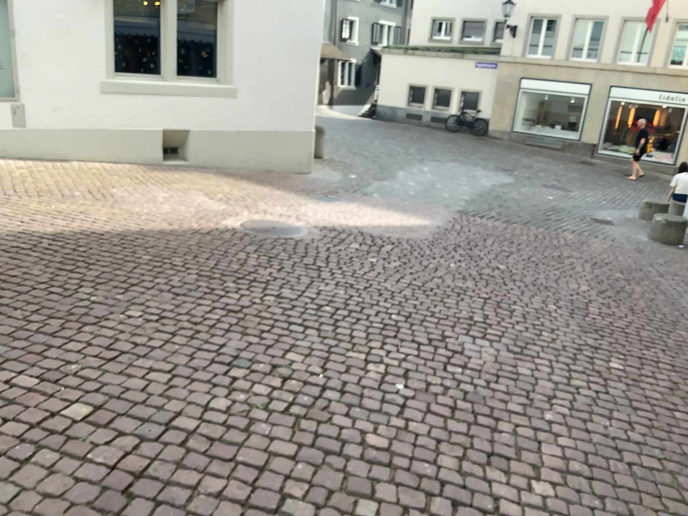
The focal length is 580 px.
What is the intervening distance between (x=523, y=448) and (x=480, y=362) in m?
0.93

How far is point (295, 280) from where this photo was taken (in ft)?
15.3

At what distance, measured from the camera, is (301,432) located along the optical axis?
2511 mm

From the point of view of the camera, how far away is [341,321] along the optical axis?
390 centimetres

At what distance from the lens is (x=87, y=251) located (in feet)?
15.4

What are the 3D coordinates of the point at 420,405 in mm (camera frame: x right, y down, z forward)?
(383, 737, 2902)

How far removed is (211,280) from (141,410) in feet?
6.41

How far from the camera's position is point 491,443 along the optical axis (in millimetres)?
2660

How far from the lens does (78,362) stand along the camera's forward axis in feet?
9.31

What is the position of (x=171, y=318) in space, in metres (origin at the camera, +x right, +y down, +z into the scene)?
(-1.06, 0.37, 3.55)

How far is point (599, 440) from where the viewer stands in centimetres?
283

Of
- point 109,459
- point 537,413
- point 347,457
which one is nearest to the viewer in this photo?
point 109,459

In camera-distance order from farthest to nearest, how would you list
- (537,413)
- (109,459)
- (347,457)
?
(537,413) → (347,457) → (109,459)

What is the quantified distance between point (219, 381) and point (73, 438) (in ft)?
2.48

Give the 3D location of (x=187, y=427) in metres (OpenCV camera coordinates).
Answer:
(-0.65, 0.71, 2.42)

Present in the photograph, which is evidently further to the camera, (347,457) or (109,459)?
(347,457)

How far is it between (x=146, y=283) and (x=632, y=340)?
3.64 m

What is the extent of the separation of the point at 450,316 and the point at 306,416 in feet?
6.38

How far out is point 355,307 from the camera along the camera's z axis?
13.8 ft

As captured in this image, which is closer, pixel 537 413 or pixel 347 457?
pixel 347 457

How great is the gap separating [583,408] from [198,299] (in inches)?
97.4

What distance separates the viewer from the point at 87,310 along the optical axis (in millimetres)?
3492
